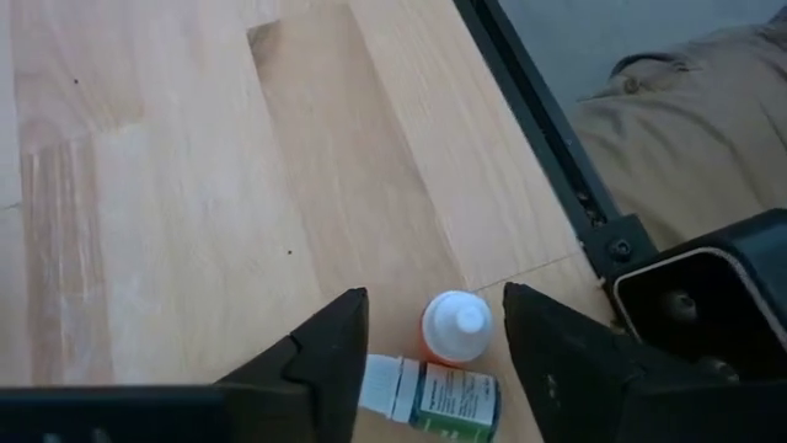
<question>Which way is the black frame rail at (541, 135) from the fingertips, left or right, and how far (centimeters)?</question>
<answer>Approximately 4.5 cm right.</answer>
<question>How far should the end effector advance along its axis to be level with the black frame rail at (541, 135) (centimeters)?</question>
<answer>Estimated 5.9 cm.</answer>
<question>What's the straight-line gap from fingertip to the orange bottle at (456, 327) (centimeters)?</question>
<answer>I'd put it at 1.9 cm.</answer>
